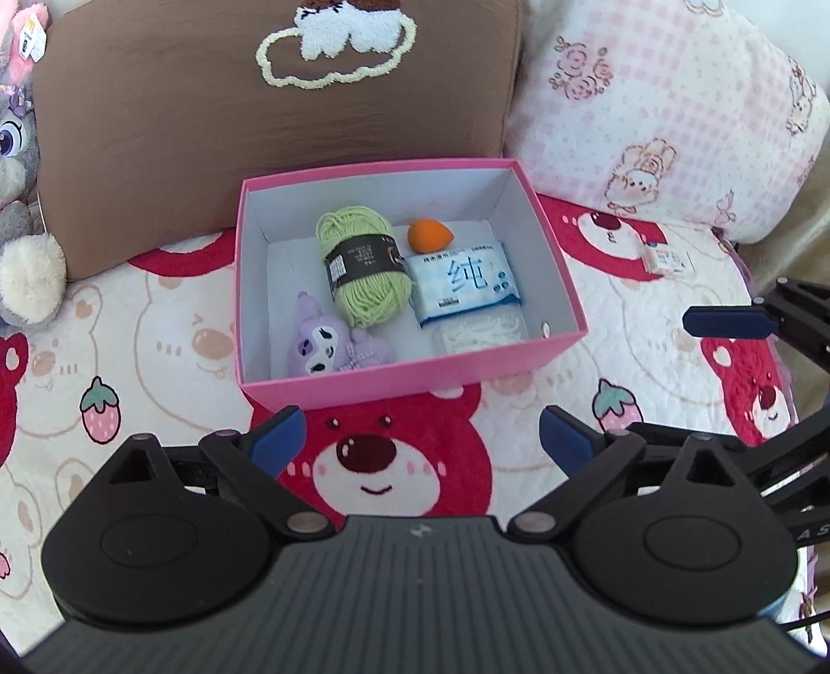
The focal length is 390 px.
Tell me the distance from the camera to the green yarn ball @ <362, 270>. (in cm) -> about 35.2 centimeters
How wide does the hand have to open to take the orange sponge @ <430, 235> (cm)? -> about 3.8 centimeters
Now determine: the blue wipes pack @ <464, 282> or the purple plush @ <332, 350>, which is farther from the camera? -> the blue wipes pack
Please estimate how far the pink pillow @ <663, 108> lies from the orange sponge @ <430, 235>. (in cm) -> about 35.5 centimeters
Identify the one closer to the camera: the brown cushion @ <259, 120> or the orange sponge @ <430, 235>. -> the brown cushion
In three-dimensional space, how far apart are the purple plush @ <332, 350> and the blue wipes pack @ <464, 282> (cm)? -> about 15.9 centimeters
